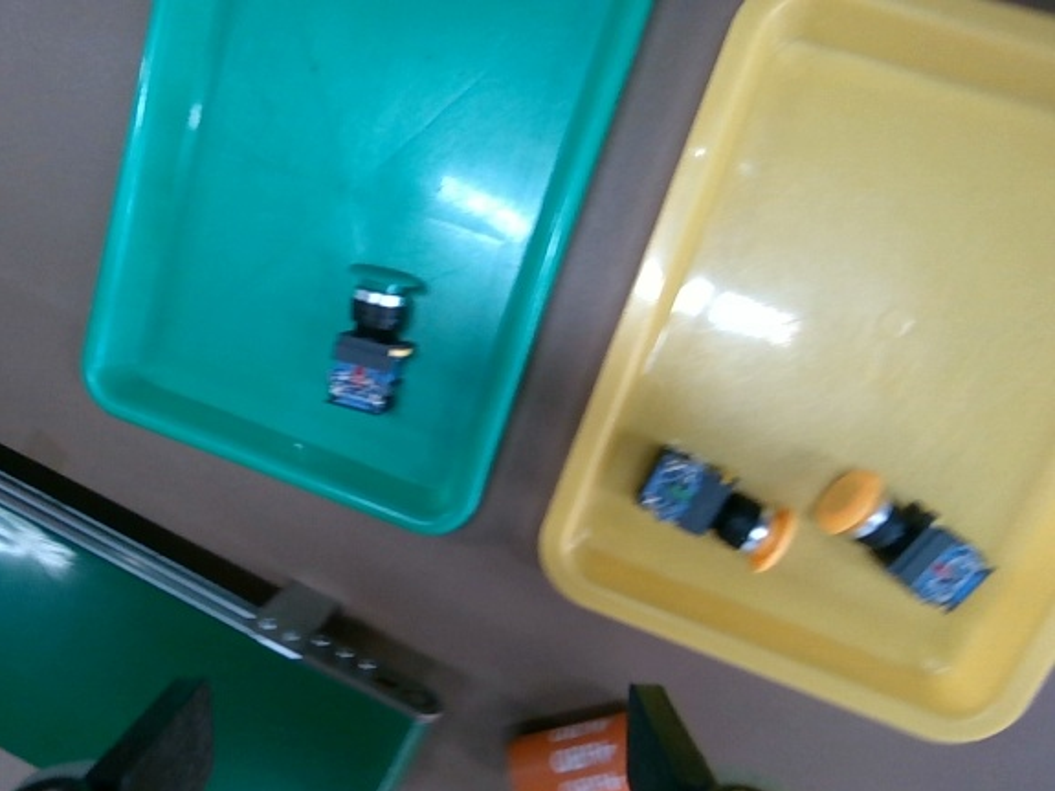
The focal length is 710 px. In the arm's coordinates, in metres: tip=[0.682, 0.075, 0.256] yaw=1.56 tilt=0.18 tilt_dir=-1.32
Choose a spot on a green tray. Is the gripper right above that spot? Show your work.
Green tray: at (314, 138)
Spot straight below the gripper: (525, 474)
Offset right in the image ≈ -0.116 m
Offset up in the image ≈ 0.192 m
Image right, in the arm's axes = (cos(yaw), sin(yaw)) = (cos(1.56), sin(1.56)) = (0.011, 1.000)
Image up, in the arm's axes = (-sin(yaw), cos(yaw)) = (-1.000, 0.011)
Move = offset right × image right + offset up × image up = -0.116 × (0.011, 1.000) + 0.192 × (-1.000, 0.011) = (-0.193, -0.114) m
Goal = tip + move = (0.682, 0.075) + (-0.193, -0.114) = (0.489, -0.039) m
Length of the move = √((-0.193)² + (-0.114)²) = 0.224 m
Lined up (within 0.02 m)? 0.224 ≥ 0.02, so no
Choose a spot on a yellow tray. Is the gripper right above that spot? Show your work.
Yellow tray: at (841, 307)
Spot straight below the gripper: (525, 474)
Offset right in the image ≈ 0.166 m
Offset up in the image ≈ 0.093 m
Image right, in the arm's axes = (cos(yaw), sin(yaw)) = (cos(1.56), sin(1.56)) = (0.011, 1.000)
Image up, in the arm's axes = (-sin(yaw), cos(yaw)) = (-1.000, 0.011)
Move = offset right × image right + offset up × image up = 0.166 × (0.011, 1.000) + 0.093 × (-1.000, 0.011) = (-0.091, 0.167) m
Goal = tip + move = (0.682, 0.075) + (-0.091, 0.167) = (0.591, 0.242) m
Length of the move = √((-0.091)² + 0.167²) = 0.190 m
Lined up (within 0.02 m)? 0.190 ≥ 0.02, so no
